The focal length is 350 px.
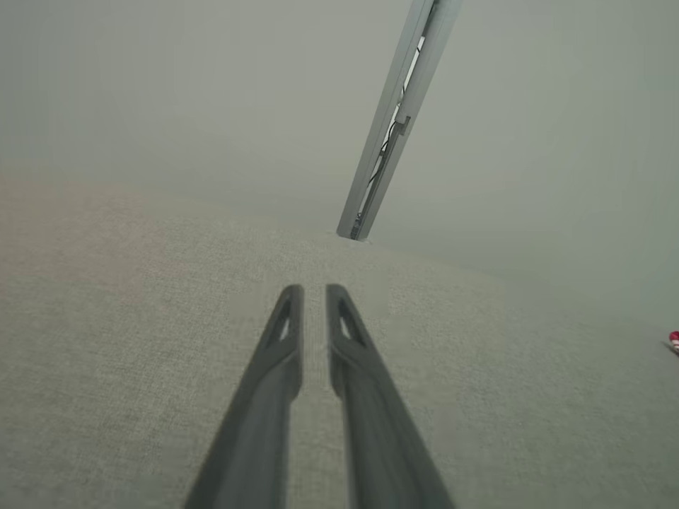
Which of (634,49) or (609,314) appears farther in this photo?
(634,49)

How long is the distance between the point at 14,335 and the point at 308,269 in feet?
0.738

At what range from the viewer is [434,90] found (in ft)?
2.093

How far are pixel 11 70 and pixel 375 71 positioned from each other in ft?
2.215

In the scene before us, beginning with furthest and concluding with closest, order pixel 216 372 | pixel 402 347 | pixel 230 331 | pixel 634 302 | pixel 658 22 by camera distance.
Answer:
pixel 634 302 → pixel 658 22 → pixel 402 347 → pixel 230 331 → pixel 216 372

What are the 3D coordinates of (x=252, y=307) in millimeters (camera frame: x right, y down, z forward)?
(-68, 41, 264)

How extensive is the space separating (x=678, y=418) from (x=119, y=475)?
443 millimetres

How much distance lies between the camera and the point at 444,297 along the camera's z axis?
37.3cm

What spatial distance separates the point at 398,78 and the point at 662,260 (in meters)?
0.717

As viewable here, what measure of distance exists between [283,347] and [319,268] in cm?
27.2

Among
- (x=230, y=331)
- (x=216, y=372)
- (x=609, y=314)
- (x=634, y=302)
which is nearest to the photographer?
(x=216, y=372)

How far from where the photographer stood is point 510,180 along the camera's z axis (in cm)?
71.3

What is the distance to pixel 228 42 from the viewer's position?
0.588m

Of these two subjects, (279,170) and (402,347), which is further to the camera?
(279,170)

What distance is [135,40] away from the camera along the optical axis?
58.3 centimetres

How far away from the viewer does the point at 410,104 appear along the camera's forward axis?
64.8 centimetres

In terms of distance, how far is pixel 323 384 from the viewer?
0.220 m

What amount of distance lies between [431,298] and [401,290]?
0.105ft

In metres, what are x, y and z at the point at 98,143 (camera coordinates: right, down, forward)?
(-0.482, -0.224, 0.663)

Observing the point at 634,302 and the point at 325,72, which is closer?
the point at 325,72

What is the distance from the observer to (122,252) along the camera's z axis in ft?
0.914

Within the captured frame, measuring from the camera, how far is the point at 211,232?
35.8 cm

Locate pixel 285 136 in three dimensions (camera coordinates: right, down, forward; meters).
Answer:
(-0.104, -0.226, 0.664)
